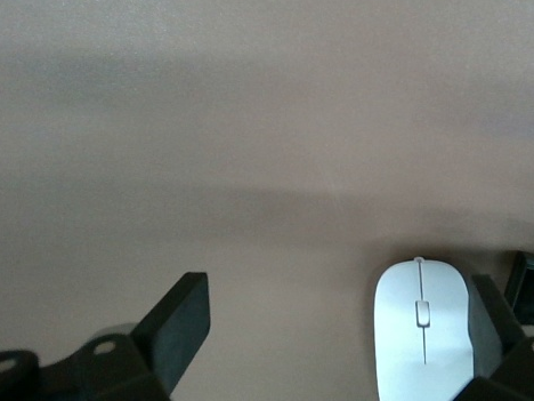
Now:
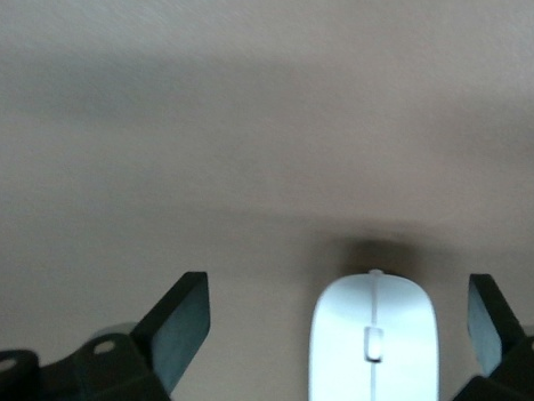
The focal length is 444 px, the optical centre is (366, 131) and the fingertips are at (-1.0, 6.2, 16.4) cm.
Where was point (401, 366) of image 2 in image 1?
[447, 329]
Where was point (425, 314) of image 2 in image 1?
[461, 289]
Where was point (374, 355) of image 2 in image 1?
[424, 322]
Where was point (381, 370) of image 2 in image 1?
[430, 333]
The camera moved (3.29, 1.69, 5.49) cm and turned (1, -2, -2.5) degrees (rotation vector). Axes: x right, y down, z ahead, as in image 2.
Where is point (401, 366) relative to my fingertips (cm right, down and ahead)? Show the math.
Match in image 1: (447, 329)
Lens distortion: small
Without the rotation = (447, 329) rotated by (-1, 2, 2.5) degrees = (455, 343)
Parallax in x = 455 - 401 = 54 px
Pixels from centre = 455 - 366 = 89 px
Depth = (focal length × move right - pixels from centre × move ahead) / parallax = (444 × 3.29 - 89 × 5.49) / 54 = (1460.76 - 488.61) / 54 = 972.15 / 54 = 18.0 cm
Right of the camera = (x - centre x) × depth / focal length = (401 - 366) × 18.0 / 444 = 1.4 cm
Down from the camera = (y - centre y) × depth / focal length = (366 - 131) × 18.0 / 444 = 9.5 cm
From the fingertips = (right, down, depth) - fingertips = (1.4, 9.5, 18.0) - (-1.0, 6.2, 16.4) = (2.4, 3.3, 1.6) cm
If I closed now, would that point be between the fingertips? no
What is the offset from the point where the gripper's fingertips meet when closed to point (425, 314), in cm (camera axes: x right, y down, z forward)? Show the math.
Match in image 1: (461, 289)
Lens distortion: small
Without the rotation = (461, 289) rotated by (-1, 2, 2.5) degrees = (471, 303)
Parallax in x = 471 - 425 = 46 px
Pixels from centre = 471 - 366 = 105 px
Depth = (focal length × move right - pixels from centre × move ahead) / parallax = (444 × 3.29 - 105 × 5.49) / 46 = (1460.76 - 576.45) / 46 = 884.31 / 46 = 19.2 cm
Right of the camera = (x - centre x) × depth / focal length = (425 - 366) × 19.2 / 444 = 2.6 cm
Down from the camera = (y - centre y) × depth / focal length = (314 - 131) × 19.2 / 444 = 7.9 cm
From the fingertips = (right, down, depth) - fingertips = (2.6, 7.9, 19.2) - (-1.0, 6.2, 16.4) = (3.6, 1.7, 2.8) cm
If I closed now, would that point be between the fingertips? no
